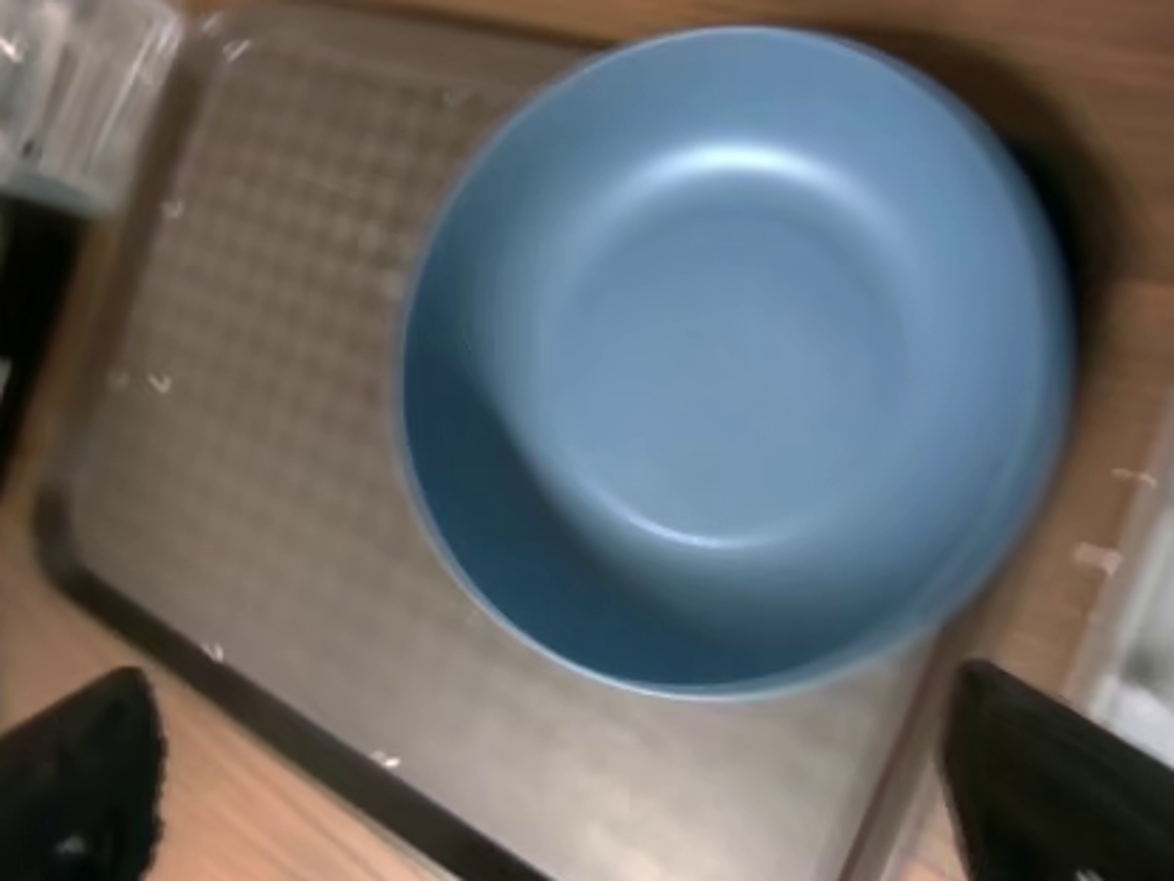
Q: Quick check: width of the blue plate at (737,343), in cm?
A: roughly 20.2cm
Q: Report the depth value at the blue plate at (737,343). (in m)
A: Its depth is about 0.314m.
